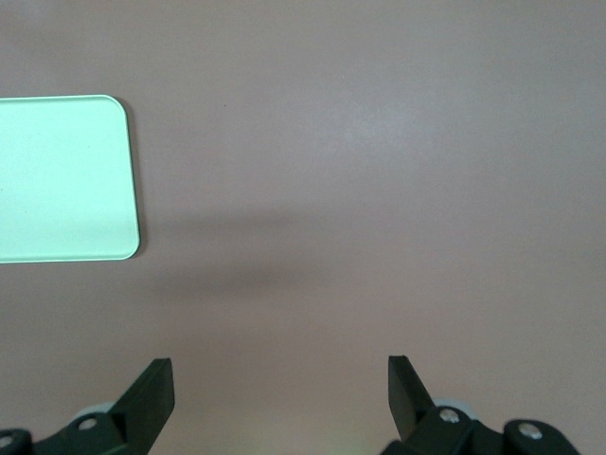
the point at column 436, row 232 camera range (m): 0.60
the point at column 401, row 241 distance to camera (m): 0.61
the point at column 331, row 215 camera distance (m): 0.60
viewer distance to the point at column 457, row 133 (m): 0.58
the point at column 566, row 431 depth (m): 0.66
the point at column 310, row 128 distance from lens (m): 0.58
